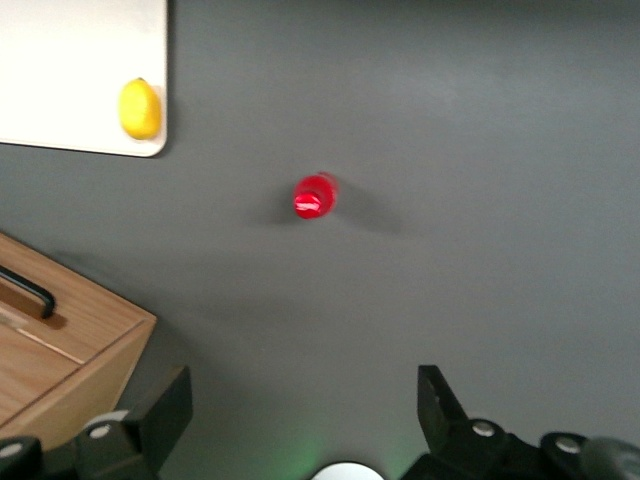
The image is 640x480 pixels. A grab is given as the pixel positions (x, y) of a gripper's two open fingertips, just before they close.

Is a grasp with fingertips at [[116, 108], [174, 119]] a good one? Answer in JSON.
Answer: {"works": true}

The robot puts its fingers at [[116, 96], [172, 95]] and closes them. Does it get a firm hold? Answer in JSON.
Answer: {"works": true}

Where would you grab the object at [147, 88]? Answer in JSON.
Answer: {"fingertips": [[140, 142], [148, 78]]}

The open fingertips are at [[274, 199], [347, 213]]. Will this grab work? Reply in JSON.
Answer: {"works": true}

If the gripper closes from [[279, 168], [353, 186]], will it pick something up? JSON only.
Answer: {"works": false, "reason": "misses"}

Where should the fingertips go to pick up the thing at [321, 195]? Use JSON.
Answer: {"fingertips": [[282, 192], [342, 204]]}

